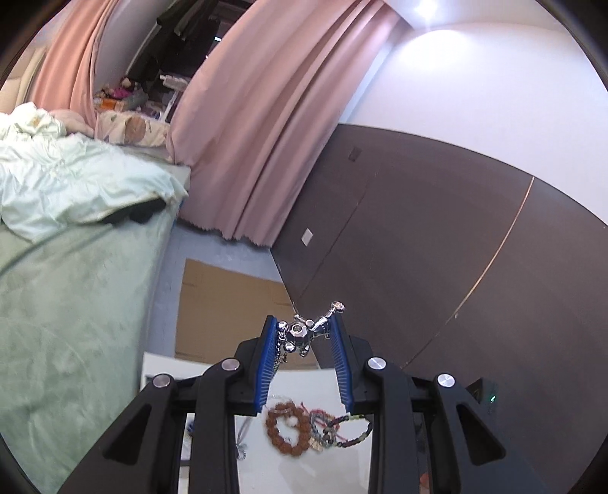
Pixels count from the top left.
Q: What's the camera depth reading for the silver pendant near (302, 331) in inches? No need to be exact. Write numbers in words.
A: Four inches.
Q: What's the camera depth reading for the dark wall panel near (418, 236) in inches? No need to be exact. Write numbers in words.
A: Thirty-four inches.
Q: What's the camera depth reading for the point at (390, 146) in inches? No need to be exact. Write numbers in words.
A: Forty-three inches.
Q: What's the camera depth reading for the point at (207, 301) in inches? No need to be exact. Write numbers in words.
A: Forty-four inches.
Q: What's the camera depth reading for the point at (245, 91) in inches? No need to be exact. Write numbers in words.
A: Forty-seven inches.
Q: What's the camera depth reading for the point at (380, 200) in inches? No need to be exact. Write numbers in words.
A: Forty-two inches.
Q: Would you say the point at (303, 399) or the point at (465, 420) is farther from the camera?
A: The point at (303, 399).
